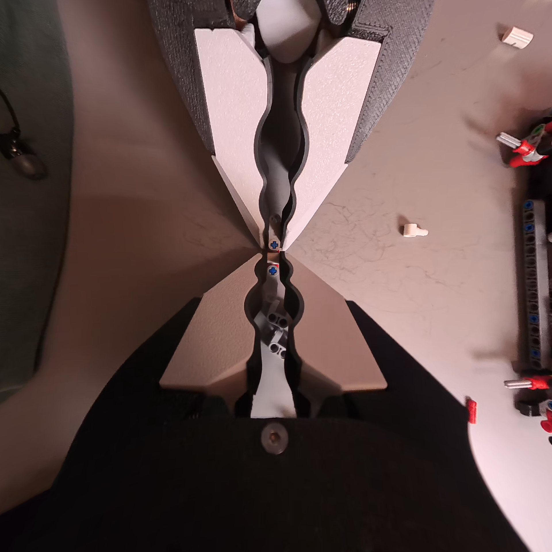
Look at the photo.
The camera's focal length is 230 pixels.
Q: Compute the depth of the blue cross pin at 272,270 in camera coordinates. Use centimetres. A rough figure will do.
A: The camera is 15 cm from the blue cross pin at 272,270.
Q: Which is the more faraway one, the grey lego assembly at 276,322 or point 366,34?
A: The grey lego assembly at 276,322, by depth.
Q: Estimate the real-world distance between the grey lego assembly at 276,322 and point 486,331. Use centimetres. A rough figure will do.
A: approx 15 cm
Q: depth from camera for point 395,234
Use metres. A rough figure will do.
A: Maybe 0.17 m.
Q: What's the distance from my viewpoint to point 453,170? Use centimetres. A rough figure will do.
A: About 17 cm.
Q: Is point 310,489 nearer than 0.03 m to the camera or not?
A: No
